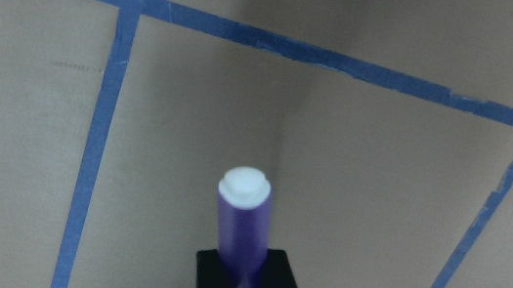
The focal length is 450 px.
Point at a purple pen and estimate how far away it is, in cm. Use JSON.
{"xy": [243, 187], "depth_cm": 13.1}
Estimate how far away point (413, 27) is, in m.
0.23
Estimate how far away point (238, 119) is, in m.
0.25
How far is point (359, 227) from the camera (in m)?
0.28
